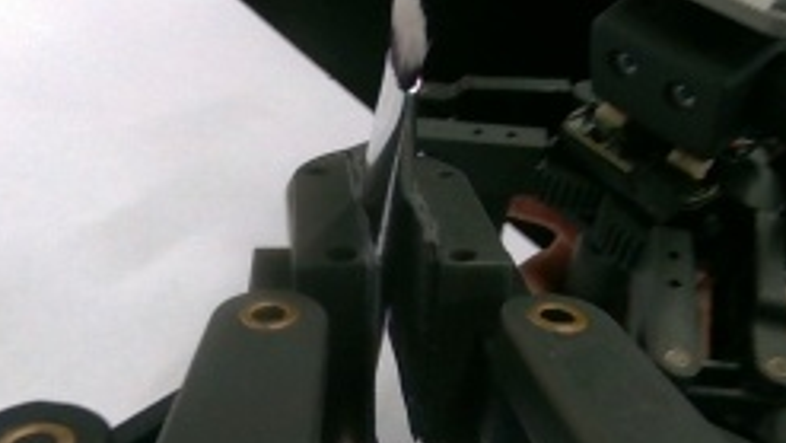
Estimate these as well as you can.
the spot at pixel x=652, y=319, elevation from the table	146 mm
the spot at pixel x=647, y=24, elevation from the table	190 mm
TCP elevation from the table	150 mm
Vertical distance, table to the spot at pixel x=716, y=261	156 mm
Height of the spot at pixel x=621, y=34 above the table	184 mm
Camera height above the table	205 mm
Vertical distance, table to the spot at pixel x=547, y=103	152 mm
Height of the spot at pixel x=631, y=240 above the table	148 mm
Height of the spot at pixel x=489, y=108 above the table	139 mm
